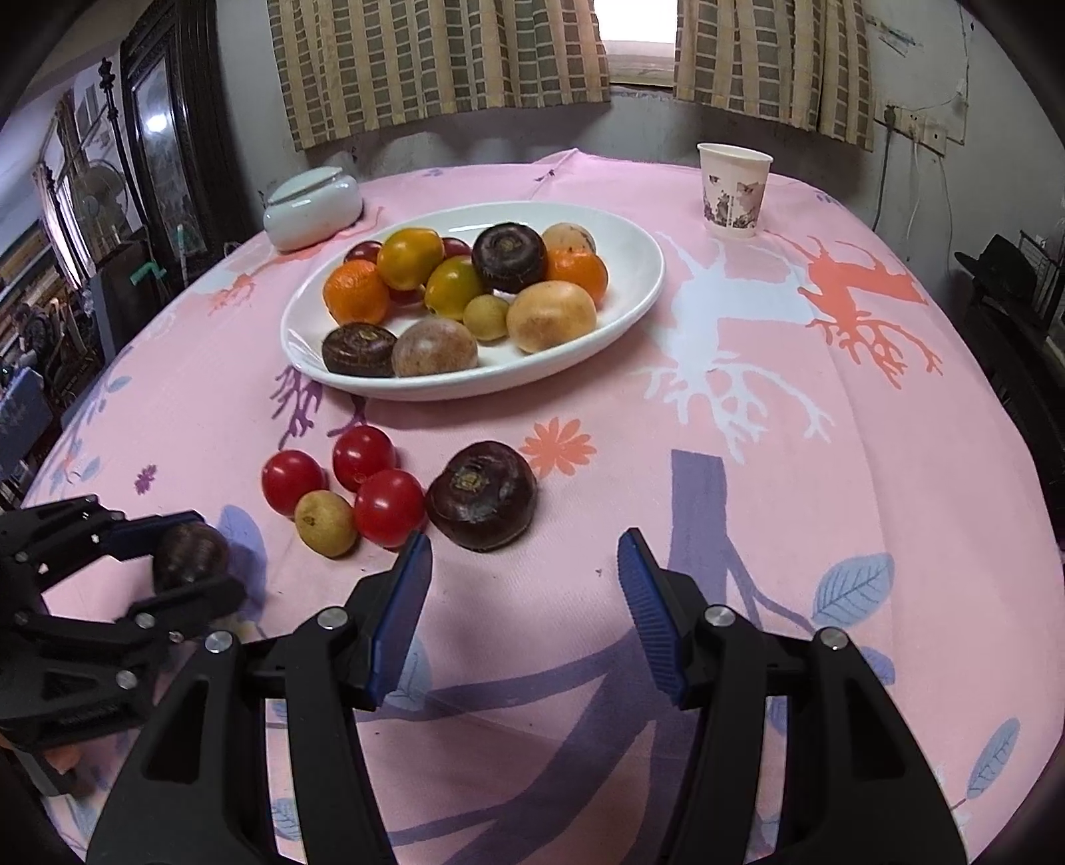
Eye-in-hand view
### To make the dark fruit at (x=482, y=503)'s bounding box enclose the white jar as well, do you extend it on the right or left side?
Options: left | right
left

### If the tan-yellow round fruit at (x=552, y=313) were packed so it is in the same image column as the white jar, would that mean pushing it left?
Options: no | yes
yes

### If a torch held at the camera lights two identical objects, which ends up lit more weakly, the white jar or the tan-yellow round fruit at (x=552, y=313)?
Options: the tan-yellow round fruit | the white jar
the white jar

